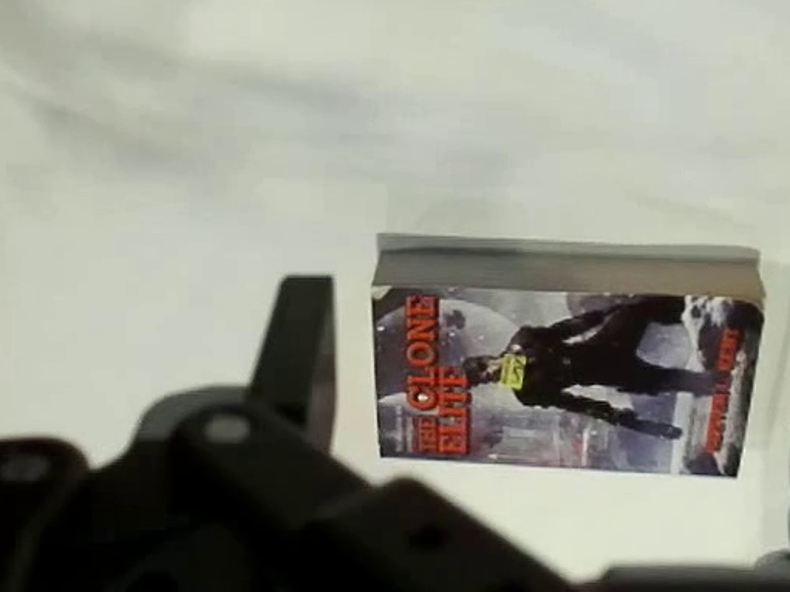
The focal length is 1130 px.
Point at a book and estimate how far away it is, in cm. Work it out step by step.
Location: (566, 353)
Opposite edges: (375, 349), (755, 364)
Size in the image = √((755 − 375)² + (364 − 349)²) = 380 px
Real size ≈ 17.0 cm
Depth = focal length × real size / size in the image = 1130 × 17.0 / 380 = 50.6 cm
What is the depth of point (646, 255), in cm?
51.5
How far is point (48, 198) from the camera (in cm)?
55.1
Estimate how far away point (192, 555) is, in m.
0.11
